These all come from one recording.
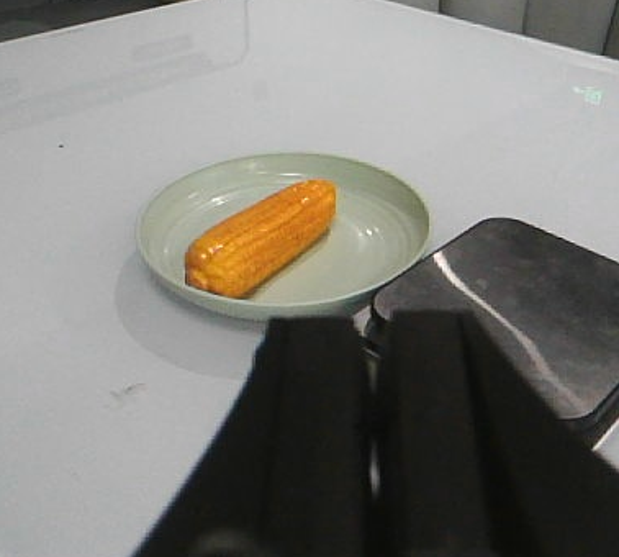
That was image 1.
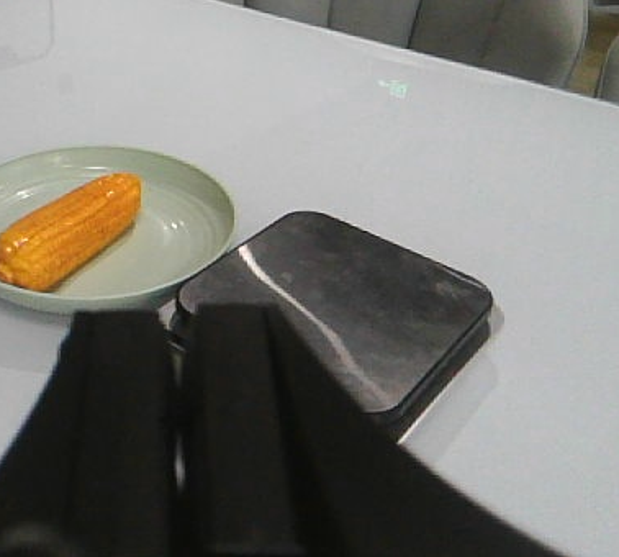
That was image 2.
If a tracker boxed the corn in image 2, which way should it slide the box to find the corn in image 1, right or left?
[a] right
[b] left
[a]
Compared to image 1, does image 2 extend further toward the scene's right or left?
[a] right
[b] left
[a]
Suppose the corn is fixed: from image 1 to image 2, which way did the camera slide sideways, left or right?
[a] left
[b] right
[b]
